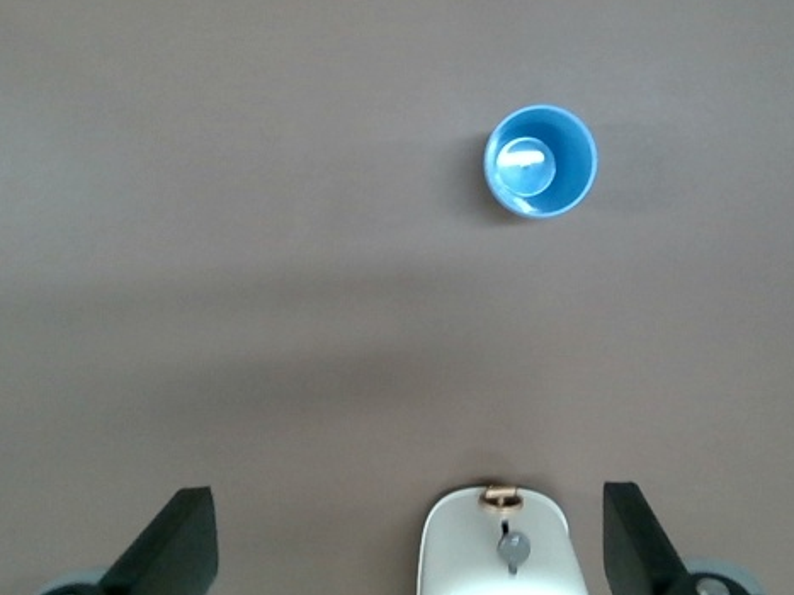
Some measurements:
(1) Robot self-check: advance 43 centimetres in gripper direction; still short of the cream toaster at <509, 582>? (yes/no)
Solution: no
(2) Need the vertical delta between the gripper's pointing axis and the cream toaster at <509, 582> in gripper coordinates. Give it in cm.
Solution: down by 21.2 centimetres
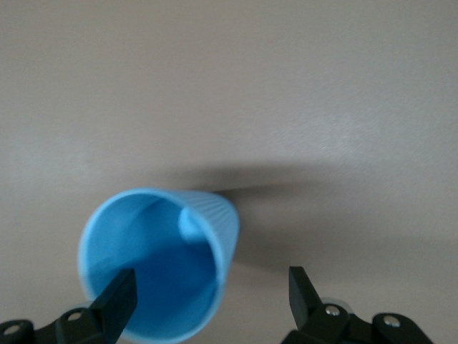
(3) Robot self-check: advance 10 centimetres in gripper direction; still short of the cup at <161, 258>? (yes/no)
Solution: no
